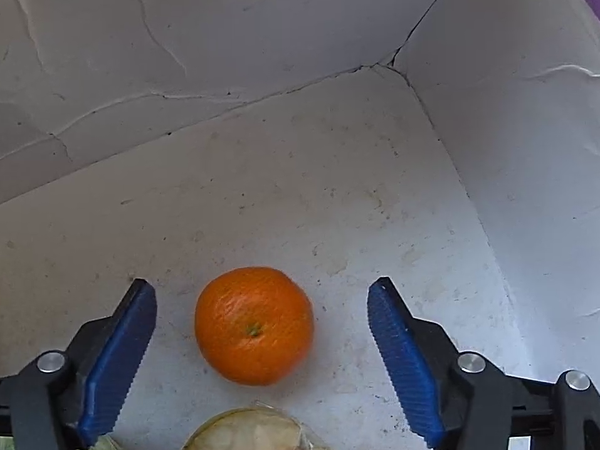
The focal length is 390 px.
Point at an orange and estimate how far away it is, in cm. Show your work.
Location: (252, 315)
Edge pixels: (195, 326), (313, 326)
Size in the image = 313 − 195 = 118 px
Actual size ≈ 3.8 cm
Distance from the camera = focal length × actual size / size in the image = 390 × 3.8 / 118 = 12.6 cm
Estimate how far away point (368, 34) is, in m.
0.149
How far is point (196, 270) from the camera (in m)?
0.147
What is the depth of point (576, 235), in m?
0.116
